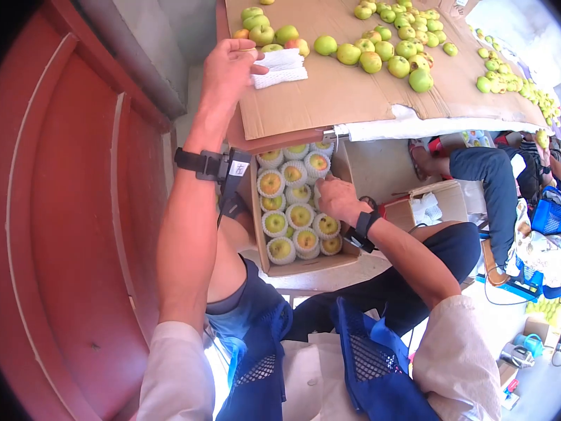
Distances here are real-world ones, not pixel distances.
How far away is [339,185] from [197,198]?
0.323 m

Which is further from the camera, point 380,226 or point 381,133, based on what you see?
point 381,133

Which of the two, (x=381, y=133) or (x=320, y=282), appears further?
(x=320, y=282)

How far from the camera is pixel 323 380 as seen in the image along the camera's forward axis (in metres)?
0.227

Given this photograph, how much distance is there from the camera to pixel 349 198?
442 mm

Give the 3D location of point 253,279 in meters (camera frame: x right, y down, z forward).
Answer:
(-0.054, 0.138, 0.414)

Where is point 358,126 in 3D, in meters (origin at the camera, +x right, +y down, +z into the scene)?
(0.163, -0.180, 0.411)

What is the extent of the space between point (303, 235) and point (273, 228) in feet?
0.304

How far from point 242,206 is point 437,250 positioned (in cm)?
63.4

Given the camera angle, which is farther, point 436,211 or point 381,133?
point 436,211

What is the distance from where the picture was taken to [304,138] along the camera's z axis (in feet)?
1.429

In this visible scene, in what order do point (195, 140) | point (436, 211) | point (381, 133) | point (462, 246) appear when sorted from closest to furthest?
point (195, 140), point (462, 246), point (381, 133), point (436, 211)

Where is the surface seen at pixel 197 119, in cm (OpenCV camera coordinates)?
(-9.8, -10.6, 22.3)

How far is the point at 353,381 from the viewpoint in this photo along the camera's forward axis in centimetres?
19.7

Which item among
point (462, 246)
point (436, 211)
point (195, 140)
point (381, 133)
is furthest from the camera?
point (436, 211)

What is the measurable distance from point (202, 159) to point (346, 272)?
2.373ft

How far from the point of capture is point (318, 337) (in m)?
0.365

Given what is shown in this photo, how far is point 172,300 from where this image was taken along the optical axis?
240mm

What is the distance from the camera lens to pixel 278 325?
38.9 centimetres

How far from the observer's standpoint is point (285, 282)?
79.4 centimetres

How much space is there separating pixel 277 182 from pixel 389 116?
14.04 inches

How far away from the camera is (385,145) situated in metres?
0.819

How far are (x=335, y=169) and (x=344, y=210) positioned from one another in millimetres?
307
